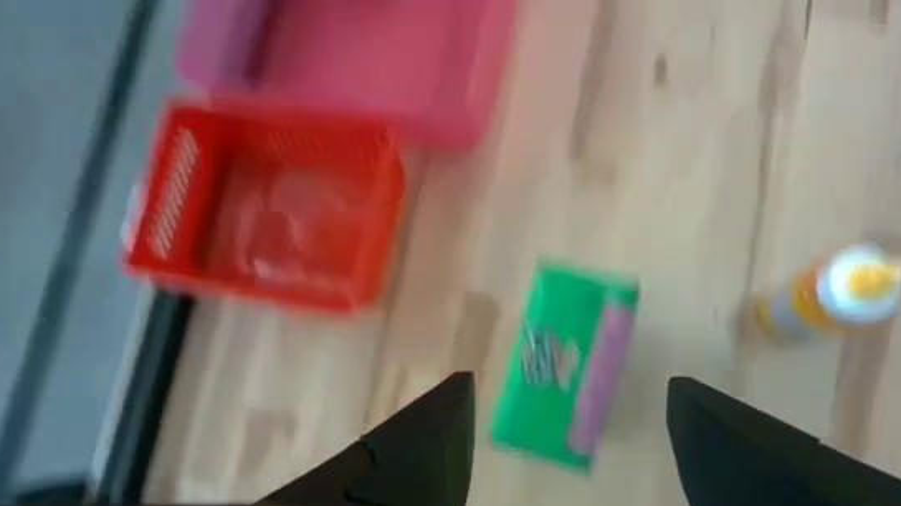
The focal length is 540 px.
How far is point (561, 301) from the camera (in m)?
0.20
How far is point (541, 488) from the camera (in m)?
0.31
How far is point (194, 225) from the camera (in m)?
0.35
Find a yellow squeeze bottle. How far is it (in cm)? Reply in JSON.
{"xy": [843, 296], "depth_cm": 21.5}
